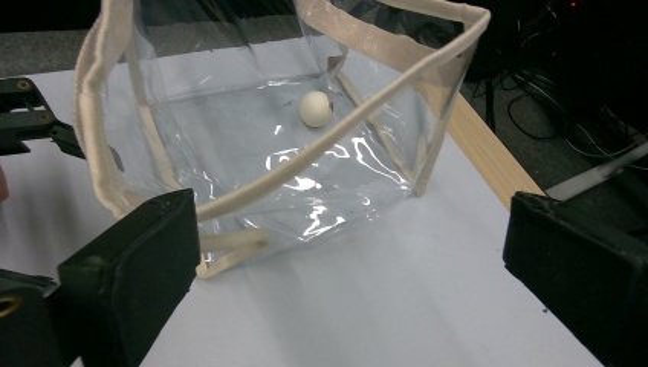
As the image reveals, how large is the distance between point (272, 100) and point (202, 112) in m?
0.082

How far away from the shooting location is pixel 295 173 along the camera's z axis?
0.147 metres

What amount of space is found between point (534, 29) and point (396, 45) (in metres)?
1.709

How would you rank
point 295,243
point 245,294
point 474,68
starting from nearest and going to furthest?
point 245,294 → point 295,243 → point 474,68

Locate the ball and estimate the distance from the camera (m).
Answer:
[315, 109], 0.368 m

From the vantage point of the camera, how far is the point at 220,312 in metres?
0.271

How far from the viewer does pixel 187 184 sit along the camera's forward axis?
320mm

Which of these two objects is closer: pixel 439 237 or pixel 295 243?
pixel 295 243

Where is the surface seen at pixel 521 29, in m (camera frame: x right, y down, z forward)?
(0.882, -0.681, 1.465)

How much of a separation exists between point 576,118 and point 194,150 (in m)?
1.707

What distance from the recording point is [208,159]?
33.9 cm

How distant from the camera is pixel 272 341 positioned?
268 mm

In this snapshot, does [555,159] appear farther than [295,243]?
Yes

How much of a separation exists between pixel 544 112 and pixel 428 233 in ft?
5.091

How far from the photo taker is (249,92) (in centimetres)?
39.5

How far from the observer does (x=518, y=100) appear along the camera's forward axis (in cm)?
154.6

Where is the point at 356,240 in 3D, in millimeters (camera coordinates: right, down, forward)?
(33, 57, 330)

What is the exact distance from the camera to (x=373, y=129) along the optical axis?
1.342 ft
